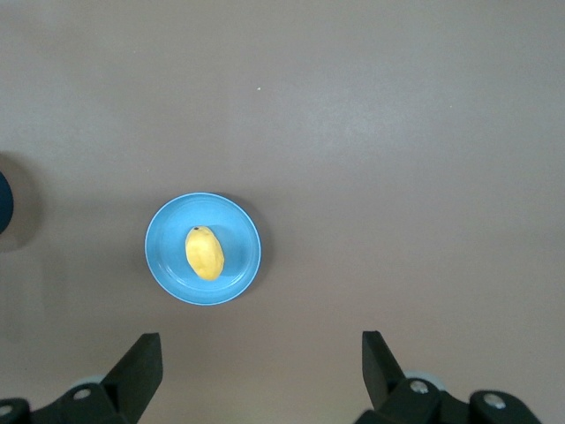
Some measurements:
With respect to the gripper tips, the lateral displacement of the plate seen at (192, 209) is 14.0 cm to the left.
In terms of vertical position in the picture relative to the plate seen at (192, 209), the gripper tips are further down.
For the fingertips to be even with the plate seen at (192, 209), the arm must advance 42.0 cm.
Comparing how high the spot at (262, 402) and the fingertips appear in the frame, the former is lower.
